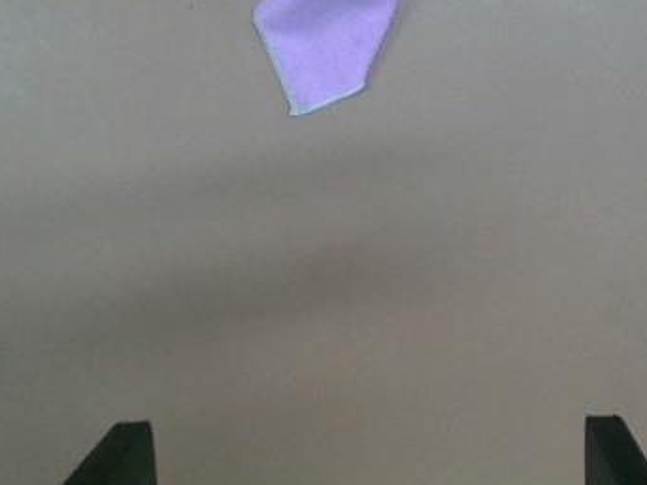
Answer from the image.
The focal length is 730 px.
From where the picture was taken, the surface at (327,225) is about 646 mm away.
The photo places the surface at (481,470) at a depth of 694 mm.
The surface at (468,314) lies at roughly 652 mm from the camera.
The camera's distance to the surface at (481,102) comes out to 598 mm.
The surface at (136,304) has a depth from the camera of 688 mm.
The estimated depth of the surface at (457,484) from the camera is 701 mm.
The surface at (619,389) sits 654 mm from the camera.
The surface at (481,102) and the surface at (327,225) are 171 mm apart.
